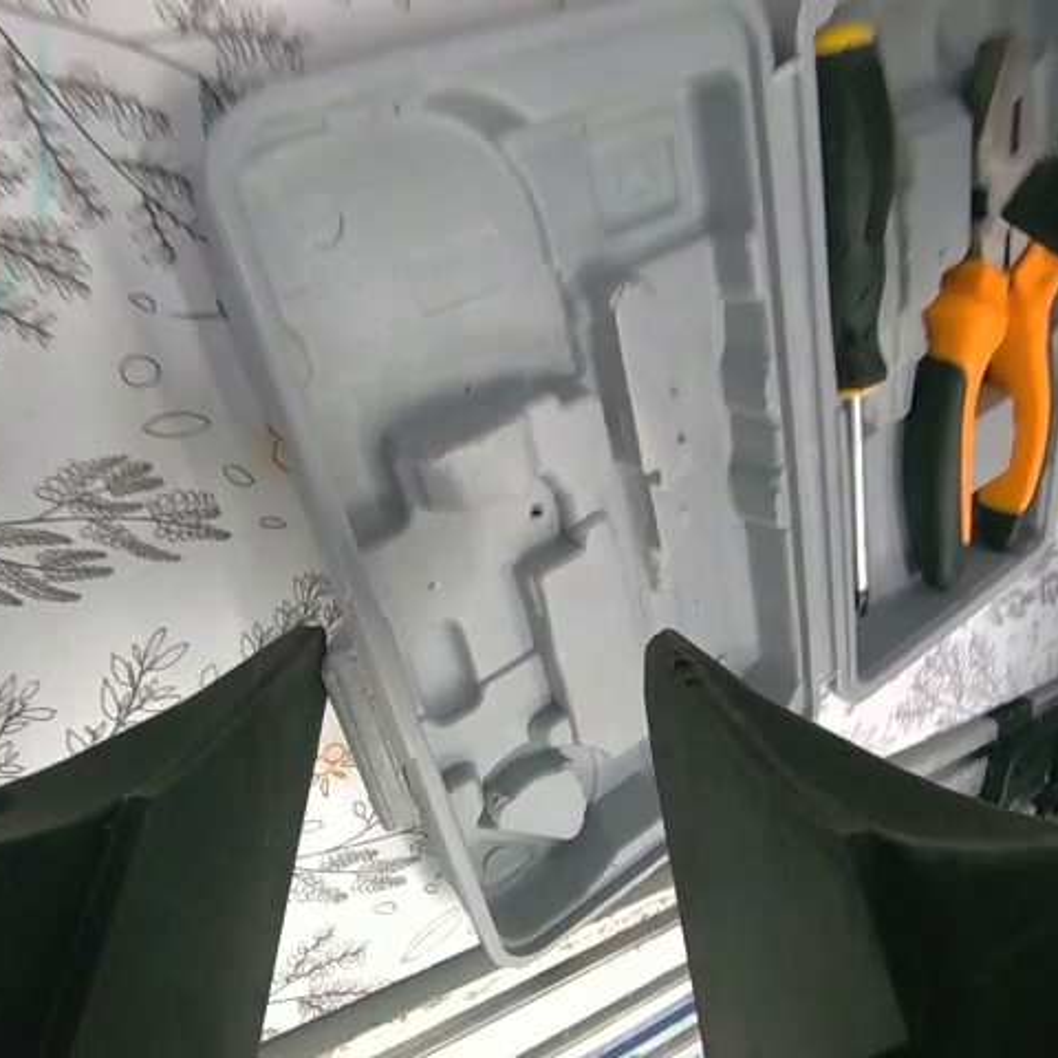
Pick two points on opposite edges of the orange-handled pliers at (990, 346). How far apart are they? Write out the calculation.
Actual span ~ 14.7 cm
Opposite edges: (954, 581), (1031, 82)
Span in pixels = sqrt((1031 - 954)**2 + (581 - 82)**2) = 505 px
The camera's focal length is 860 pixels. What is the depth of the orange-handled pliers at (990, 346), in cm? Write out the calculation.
Depth = focal length * actual span / span in pixels = 860 * 14.7 / 505 = 25.0 cm
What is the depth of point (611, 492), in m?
0.197
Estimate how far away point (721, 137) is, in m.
0.188
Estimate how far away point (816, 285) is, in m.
0.201
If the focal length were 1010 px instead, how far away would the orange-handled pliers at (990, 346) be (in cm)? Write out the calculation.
Depth = focal length * actual span / span in pixels = 1010 * 14.7 / 505 = 29.4 cm
